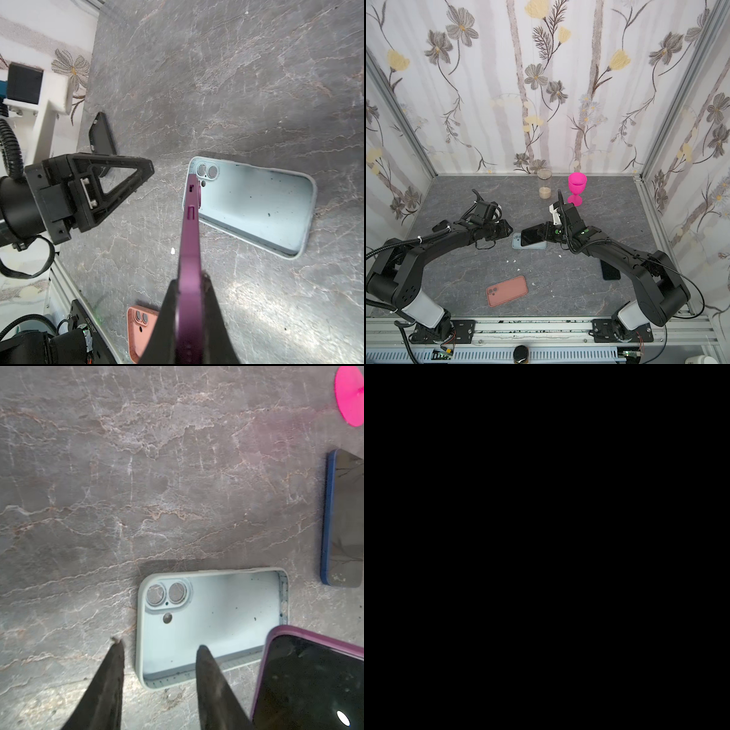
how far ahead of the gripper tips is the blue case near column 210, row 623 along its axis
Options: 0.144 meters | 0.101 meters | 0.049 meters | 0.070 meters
0.070 meters
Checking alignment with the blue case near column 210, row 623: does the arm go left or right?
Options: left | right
right
